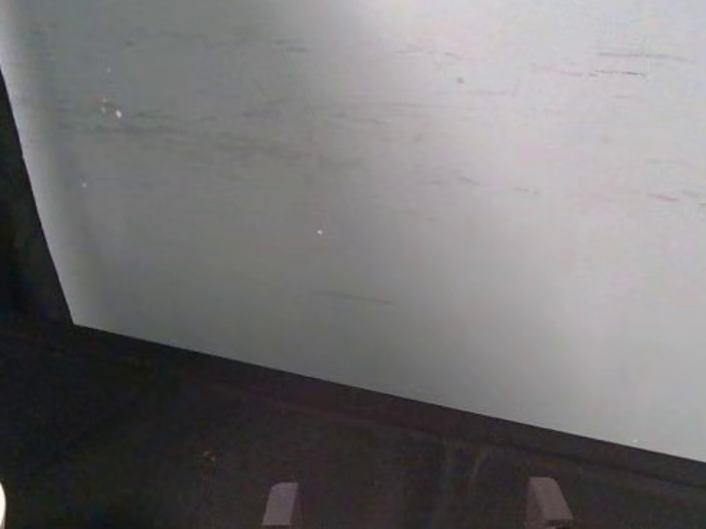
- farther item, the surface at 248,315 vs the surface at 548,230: the surface at 248,315
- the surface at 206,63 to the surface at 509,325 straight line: 20.9 inches
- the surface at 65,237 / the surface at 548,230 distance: 30.5 inches
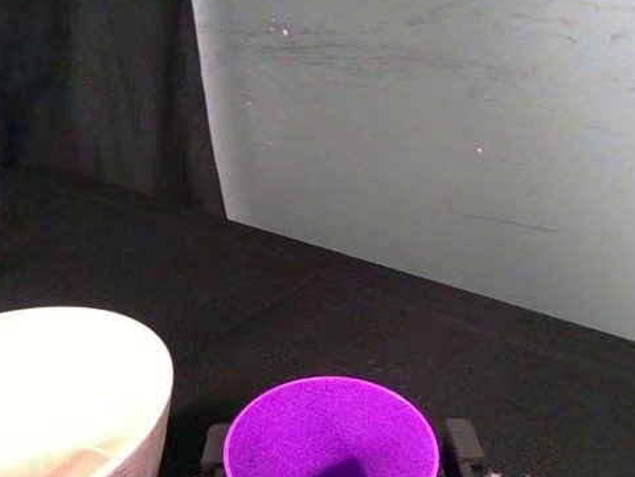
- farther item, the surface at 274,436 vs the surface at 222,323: the surface at 222,323
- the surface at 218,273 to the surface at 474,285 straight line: 16.8 inches
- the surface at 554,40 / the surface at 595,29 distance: 1.6 inches
